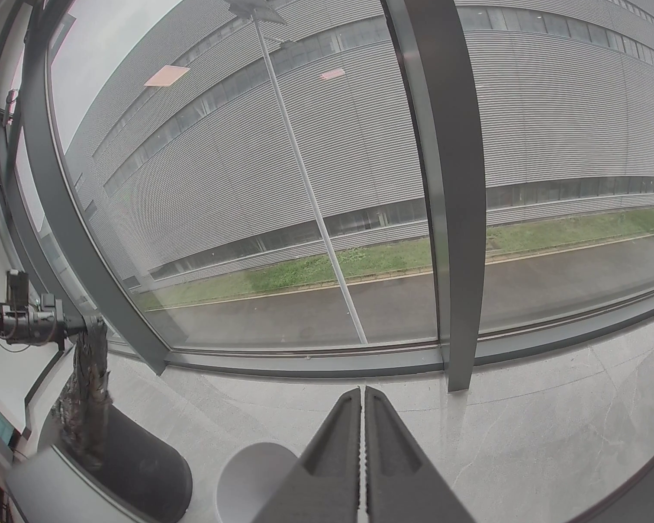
What's the range from the camera to the spot at <549, 303>?
1) 49.1 cm
2) 32.6 cm
Answer: 1) 49.1 cm
What's the range from the camera to the spot at <291, 418>?
1) 19.2 cm
2) 63.6 cm
3) 10.6 cm
4) 35.0 cm
Answer: 2) 63.6 cm
What's the range from the camera to the spot at <467, 206>?
1) 19.0 cm
2) 28.9 cm
Answer: 2) 28.9 cm
What's the range from the camera to the spot at <349, 225>?
1) 53.4 cm
2) 26.0 cm
3) 109.4 cm
4) 12.7 cm
Answer: 1) 53.4 cm
What's the range from the camera to the spot at <345, 338>?
1) 51.9 cm
2) 25.8 cm
3) 73.6 cm
4) 36.6 cm
Answer: 3) 73.6 cm
What's the range from the camera to the spot at <178, 179>?
1) 124.9 cm
2) 56.6 cm
3) 84.0 cm
4) 38.1 cm
Answer: 2) 56.6 cm
